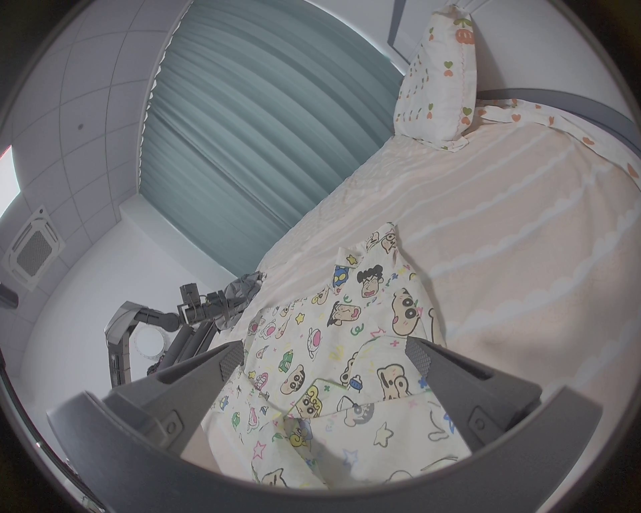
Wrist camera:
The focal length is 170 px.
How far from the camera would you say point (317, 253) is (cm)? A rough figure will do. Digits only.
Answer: 55
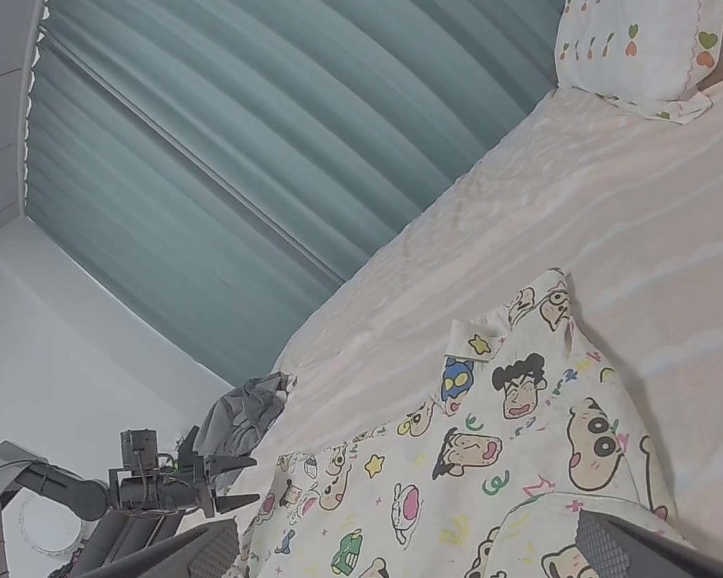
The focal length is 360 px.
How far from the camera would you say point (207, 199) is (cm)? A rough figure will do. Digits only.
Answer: 188
